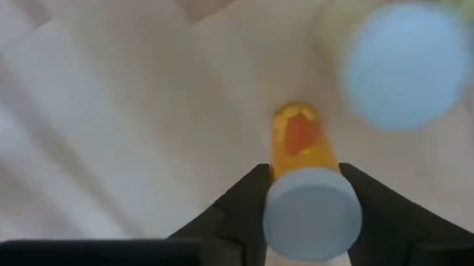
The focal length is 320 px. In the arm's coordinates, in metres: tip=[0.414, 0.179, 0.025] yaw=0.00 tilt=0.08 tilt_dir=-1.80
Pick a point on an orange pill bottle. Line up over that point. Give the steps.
Orange pill bottle: pixel (304, 154)
Where the gripper would land: (305, 175)
Error right in the image ≈ -0.002 m
Error up in the image ≈ 0.016 m
Image right, in the arm's axes = (cos(yaw), sin(yaw)) = (cos(0.00), sin(0.00)) = (1.000, 0.000)
Image up, in the arm's axes = (-sin(yaw), cos(yaw)) = (0.000, 1.000)
Move = error right × image right + error up × image up = -0.002 × (1.000, 0.000) + 0.016 × (0.000, 1.000) = (-0.002, 0.016) m
Goal = tip + move = (0.414, 0.179) + (-0.002, 0.016) = (0.412, 0.195) m
Distance to move = √((-0.002)² + 0.016²) = 0.016 m
Lined up before moving (within 0.02 m)? 0.016 < 0.02, so yes
